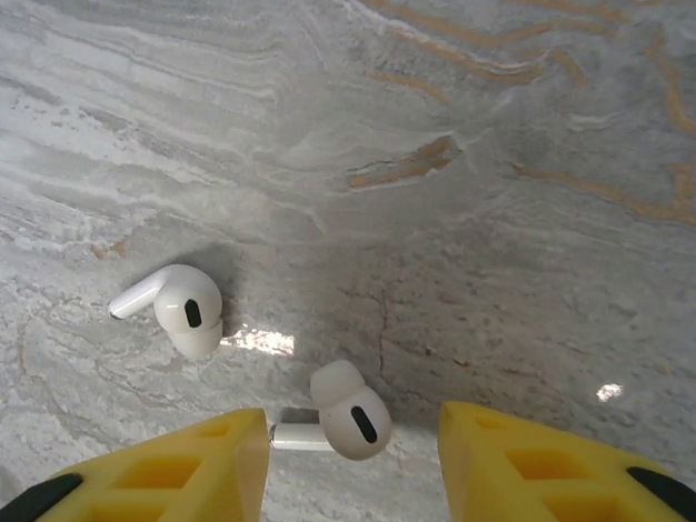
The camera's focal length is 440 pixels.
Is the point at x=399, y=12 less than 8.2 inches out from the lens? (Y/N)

Y

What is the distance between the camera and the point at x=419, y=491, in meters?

0.108 meters

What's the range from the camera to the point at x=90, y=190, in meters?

0.113 meters

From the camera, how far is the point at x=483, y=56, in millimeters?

83 millimeters

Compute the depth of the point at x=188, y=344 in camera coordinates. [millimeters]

104 millimeters

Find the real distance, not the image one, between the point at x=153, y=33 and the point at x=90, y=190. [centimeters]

4.3 centimeters

